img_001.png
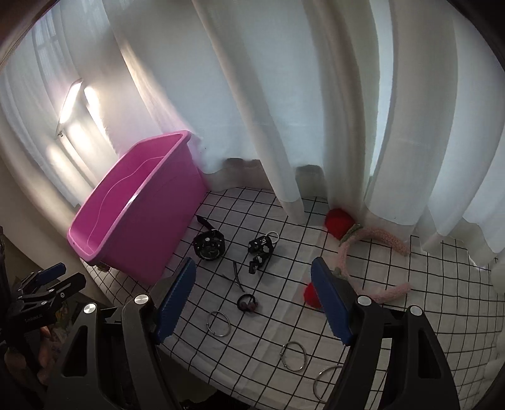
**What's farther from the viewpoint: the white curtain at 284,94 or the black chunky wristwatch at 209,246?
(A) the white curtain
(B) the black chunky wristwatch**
B

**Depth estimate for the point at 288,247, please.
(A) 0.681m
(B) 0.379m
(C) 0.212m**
B

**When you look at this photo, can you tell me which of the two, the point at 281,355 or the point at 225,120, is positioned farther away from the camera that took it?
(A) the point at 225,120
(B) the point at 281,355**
A

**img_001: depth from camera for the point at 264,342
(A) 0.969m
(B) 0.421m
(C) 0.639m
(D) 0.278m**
D

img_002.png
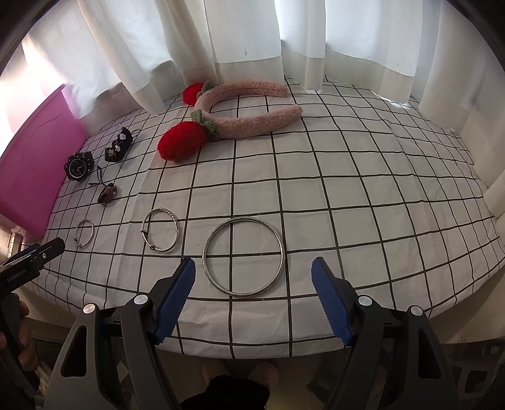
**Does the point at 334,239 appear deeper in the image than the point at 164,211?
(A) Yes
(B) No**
B

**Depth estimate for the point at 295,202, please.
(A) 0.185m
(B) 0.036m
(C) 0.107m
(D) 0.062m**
A

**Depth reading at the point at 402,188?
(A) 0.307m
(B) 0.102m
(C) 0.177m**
C

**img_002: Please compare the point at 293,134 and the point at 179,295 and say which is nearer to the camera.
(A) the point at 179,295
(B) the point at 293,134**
A

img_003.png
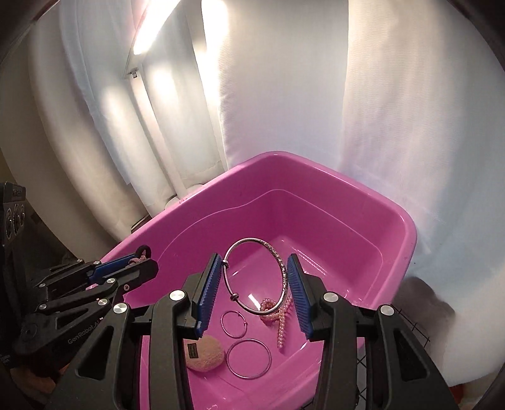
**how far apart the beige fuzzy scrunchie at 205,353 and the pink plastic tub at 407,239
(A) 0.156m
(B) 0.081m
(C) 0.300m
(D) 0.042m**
C

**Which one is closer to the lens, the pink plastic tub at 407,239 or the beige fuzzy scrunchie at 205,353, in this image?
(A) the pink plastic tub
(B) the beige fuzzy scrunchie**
A

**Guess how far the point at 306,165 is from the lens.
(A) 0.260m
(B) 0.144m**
A

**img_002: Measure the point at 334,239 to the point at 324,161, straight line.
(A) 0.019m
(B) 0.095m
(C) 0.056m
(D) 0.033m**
B

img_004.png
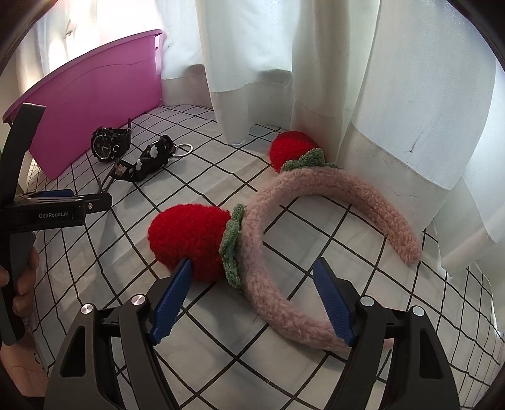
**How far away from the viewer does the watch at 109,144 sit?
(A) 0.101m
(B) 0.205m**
B

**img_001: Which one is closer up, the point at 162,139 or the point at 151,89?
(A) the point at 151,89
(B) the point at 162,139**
A

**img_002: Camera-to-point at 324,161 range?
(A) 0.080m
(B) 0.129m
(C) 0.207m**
C

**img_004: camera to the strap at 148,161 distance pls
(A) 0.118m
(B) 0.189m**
B

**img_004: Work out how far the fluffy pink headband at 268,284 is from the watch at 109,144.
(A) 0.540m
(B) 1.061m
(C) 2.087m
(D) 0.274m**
D

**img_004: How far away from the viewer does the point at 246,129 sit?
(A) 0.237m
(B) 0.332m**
A

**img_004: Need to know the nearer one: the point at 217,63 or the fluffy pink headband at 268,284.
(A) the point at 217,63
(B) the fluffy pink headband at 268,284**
B

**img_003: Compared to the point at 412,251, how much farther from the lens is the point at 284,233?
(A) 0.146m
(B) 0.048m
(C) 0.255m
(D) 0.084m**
C

